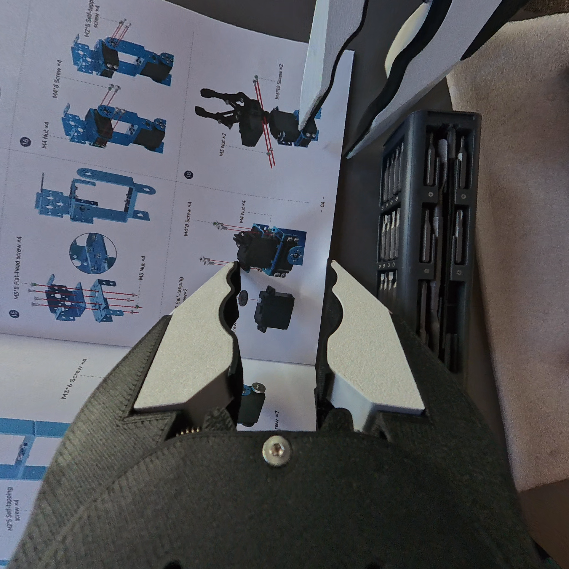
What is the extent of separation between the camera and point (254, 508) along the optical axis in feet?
0.140

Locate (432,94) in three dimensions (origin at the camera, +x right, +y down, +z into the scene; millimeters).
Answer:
(98, -126, 158)

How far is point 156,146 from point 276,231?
88mm

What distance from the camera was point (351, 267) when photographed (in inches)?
6.29

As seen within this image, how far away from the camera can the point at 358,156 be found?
159 millimetres

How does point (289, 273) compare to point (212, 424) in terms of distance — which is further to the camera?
point (289, 273)

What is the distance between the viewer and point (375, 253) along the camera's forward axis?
0.161 meters

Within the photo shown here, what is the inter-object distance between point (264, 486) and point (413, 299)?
10.8 cm

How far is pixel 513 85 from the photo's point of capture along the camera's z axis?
0.159 meters

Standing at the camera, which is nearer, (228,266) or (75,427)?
(75,427)

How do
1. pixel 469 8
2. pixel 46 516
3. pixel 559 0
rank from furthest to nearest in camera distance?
1. pixel 559 0
2. pixel 469 8
3. pixel 46 516

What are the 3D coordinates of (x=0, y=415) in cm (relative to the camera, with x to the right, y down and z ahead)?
(-14.3, 6.6, 12.0)

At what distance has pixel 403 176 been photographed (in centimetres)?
12.8

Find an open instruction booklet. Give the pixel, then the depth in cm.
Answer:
(123, 200), 14.1 cm

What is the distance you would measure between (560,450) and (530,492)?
0.035 meters

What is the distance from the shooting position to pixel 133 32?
14.2 cm

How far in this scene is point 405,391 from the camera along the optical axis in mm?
65

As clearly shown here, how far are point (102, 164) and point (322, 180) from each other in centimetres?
13.2
